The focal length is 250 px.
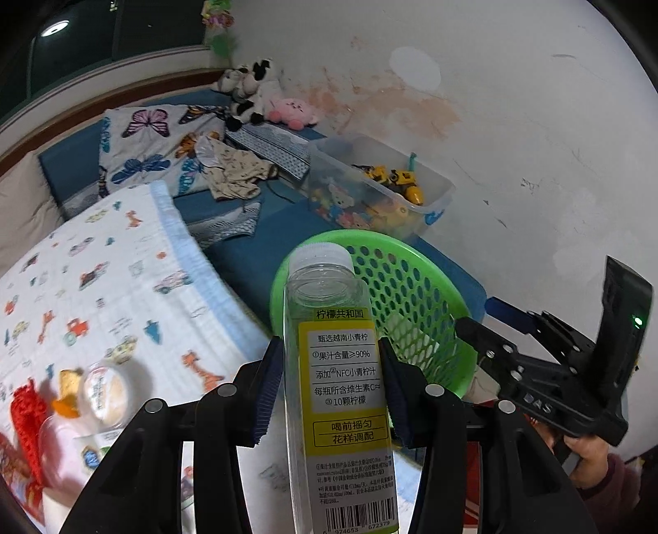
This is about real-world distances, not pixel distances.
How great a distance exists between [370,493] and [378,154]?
3.228 ft

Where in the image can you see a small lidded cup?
[107,394]

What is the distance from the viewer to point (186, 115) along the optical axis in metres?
0.791

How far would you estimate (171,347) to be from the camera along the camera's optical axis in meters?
0.213

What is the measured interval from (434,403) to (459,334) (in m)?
0.122

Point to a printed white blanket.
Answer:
(103, 287)

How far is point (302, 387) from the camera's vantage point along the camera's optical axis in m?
0.092

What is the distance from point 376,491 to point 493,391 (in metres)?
1.270

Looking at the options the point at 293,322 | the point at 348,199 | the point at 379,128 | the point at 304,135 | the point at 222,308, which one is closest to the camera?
the point at 293,322

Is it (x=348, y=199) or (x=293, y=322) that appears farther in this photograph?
(x=348, y=199)

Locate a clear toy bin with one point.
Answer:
(382, 189)

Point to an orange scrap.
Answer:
[68, 394]

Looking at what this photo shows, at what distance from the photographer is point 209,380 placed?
0.672 ft

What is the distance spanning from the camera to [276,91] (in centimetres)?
90.5

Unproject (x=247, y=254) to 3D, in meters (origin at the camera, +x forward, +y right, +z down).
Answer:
(0.703, -0.232, -0.071)

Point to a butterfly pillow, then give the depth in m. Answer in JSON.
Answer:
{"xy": [151, 143], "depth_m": 0.721}

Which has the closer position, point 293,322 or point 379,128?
point 293,322

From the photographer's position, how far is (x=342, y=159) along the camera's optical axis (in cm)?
88.2

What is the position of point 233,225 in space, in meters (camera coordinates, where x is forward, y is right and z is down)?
(0.752, -0.299, -0.172)

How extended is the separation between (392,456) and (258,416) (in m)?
0.054

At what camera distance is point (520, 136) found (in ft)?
1.647

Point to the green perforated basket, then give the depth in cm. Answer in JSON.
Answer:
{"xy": [415, 279], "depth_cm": 38.7}

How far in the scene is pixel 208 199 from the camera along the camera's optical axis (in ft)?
2.750
